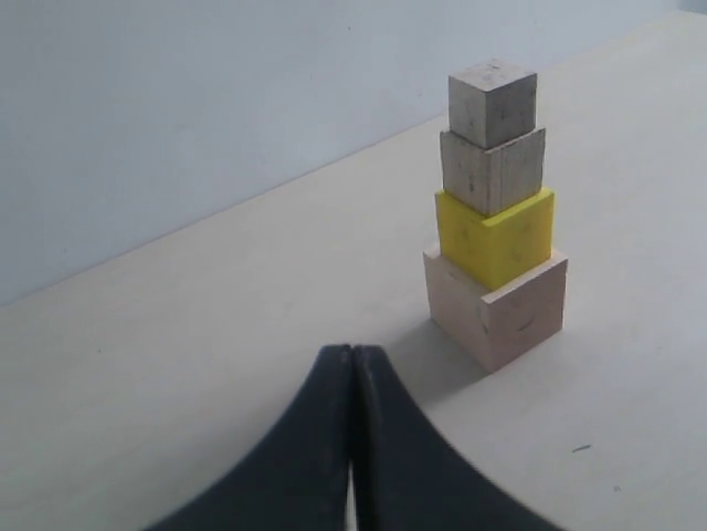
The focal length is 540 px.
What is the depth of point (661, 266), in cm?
46.4
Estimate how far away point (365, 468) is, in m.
0.085
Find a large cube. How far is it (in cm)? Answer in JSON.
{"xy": [497, 305], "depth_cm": 36.4}
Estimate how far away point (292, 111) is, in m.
0.622
